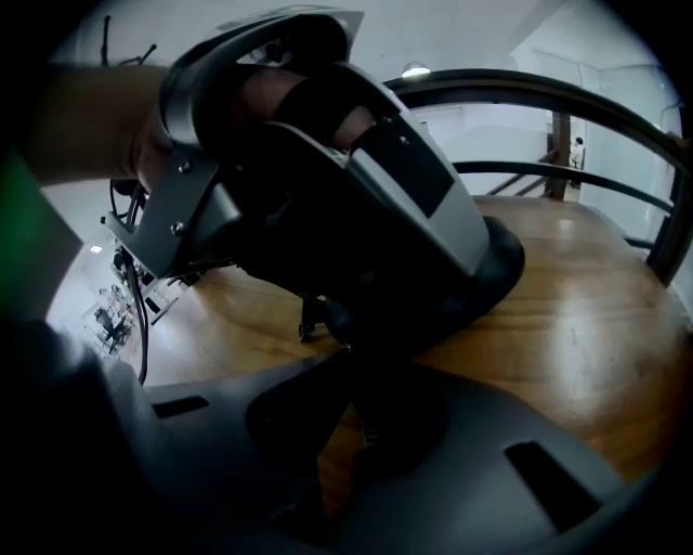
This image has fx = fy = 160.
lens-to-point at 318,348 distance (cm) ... 12.8
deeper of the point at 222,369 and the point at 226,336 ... point at 226,336
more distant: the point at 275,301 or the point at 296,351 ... point at 275,301
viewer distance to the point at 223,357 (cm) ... 14.6
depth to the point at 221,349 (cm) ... 15.6
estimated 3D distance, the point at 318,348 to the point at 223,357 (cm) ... 12.3
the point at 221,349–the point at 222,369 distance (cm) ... 3.1
